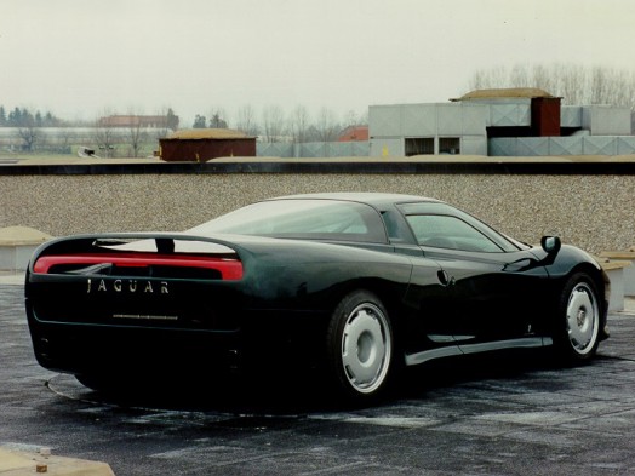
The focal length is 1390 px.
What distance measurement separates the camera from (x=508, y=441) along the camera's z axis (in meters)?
6.42

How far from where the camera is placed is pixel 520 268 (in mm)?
8885

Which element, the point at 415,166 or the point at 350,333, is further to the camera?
the point at 415,166

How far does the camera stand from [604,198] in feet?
66.5

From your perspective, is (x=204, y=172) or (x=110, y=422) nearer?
(x=110, y=422)

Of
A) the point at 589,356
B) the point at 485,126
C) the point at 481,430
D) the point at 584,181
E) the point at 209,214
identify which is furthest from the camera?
the point at 485,126

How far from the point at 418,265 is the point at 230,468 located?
101 inches

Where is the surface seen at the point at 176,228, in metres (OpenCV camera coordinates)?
(-2.64, -0.18, 26.07)

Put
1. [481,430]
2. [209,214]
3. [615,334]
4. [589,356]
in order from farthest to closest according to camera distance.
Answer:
[209,214], [615,334], [589,356], [481,430]

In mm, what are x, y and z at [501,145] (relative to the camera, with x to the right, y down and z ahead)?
(8397, -4212, 63796)

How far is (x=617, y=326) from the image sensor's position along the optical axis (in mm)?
11825

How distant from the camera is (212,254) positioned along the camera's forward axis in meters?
7.27

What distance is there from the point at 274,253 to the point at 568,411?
1.76m

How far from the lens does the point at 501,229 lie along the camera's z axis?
71.1ft

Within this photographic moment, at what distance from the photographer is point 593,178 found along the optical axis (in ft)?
66.9

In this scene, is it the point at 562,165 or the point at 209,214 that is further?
the point at 209,214

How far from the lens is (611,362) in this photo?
936 centimetres

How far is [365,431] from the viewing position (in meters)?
6.74

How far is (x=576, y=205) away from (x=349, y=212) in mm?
12869

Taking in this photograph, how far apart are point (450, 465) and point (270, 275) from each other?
1.72 metres

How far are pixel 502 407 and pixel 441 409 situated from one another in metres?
0.33

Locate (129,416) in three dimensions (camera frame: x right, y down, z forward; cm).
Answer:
(-99, 93, 730)

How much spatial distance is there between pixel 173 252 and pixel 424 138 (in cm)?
5422
